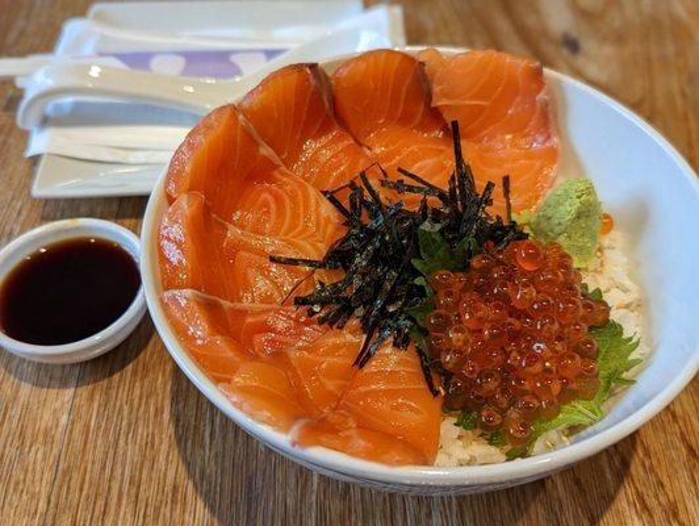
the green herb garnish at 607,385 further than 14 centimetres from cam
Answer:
yes
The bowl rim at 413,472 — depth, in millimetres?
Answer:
about 247 millimetres
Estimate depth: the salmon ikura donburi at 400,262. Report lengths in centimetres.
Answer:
about 29.9 centimetres
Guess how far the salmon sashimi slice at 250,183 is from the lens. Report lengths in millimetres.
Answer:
about 325 millimetres
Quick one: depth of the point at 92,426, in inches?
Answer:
about 12.2 inches
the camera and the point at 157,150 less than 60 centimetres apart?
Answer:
yes
